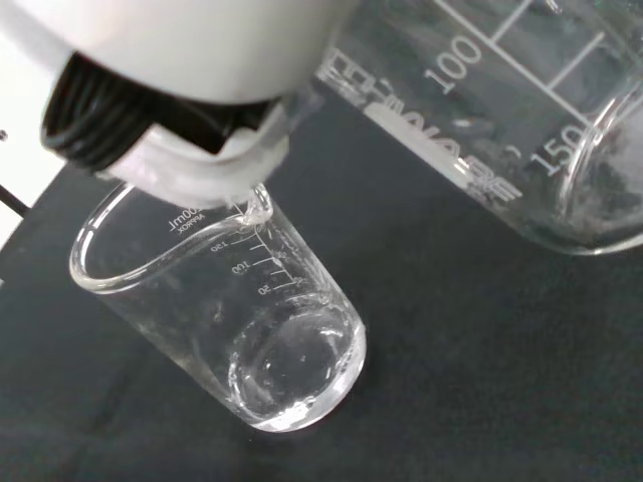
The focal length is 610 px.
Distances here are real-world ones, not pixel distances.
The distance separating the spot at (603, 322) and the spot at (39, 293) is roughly 35.2 centimeters.
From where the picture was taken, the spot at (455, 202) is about 28.4 centimeters away.
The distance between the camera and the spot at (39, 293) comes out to 41.5 centimeters.
